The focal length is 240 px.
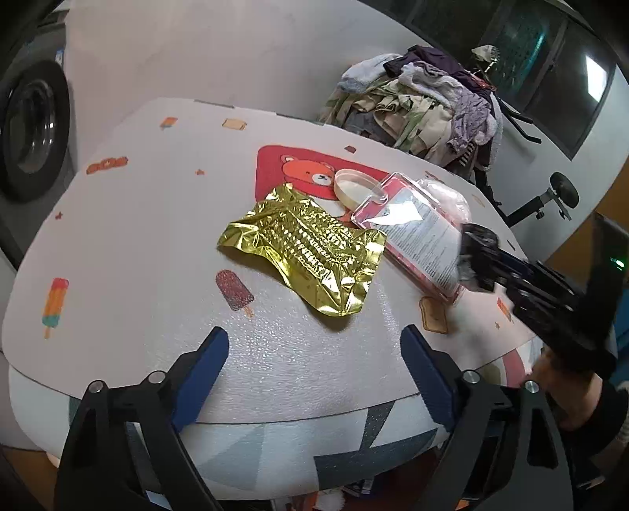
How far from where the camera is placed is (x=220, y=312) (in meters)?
0.166

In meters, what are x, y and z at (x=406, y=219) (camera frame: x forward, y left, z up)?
(0.269, -0.111, 0.050)

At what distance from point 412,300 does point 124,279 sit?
269mm

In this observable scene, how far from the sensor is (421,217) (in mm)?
272

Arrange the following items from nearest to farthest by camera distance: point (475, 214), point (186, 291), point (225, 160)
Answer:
point (186, 291) → point (225, 160) → point (475, 214)

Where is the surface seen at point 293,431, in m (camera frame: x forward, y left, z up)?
(0.132, 0.013, -0.114)

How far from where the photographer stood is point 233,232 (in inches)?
7.77

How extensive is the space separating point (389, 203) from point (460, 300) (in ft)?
0.503

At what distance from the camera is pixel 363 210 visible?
0.889ft

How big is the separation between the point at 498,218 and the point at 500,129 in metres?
0.554

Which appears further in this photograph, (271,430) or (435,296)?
(435,296)

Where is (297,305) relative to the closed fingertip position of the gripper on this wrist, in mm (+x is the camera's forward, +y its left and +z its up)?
(61, 12, 0)

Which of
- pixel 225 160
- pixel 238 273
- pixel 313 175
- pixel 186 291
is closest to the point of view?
pixel 186 291

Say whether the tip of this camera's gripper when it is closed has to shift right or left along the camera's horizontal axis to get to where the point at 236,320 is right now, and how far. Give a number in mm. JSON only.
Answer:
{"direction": "left", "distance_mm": 55}

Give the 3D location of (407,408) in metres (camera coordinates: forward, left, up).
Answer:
(0.164, -0.079, -0.123)

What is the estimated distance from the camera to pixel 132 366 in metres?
0.116

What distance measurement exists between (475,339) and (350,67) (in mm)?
1150

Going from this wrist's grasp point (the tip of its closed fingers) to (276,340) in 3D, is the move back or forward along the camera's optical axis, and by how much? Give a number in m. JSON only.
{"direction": "forward", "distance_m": 0.037}

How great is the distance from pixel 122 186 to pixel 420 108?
909 mm

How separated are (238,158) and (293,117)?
0.245m

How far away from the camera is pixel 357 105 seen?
86.1cm

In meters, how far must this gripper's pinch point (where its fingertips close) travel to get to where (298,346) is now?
0.050

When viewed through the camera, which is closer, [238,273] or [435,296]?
[238,273]

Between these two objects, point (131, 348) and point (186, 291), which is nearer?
point (131, 348)

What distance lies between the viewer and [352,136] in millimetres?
486

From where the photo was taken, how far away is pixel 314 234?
0.700 ft

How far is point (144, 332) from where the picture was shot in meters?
0.134
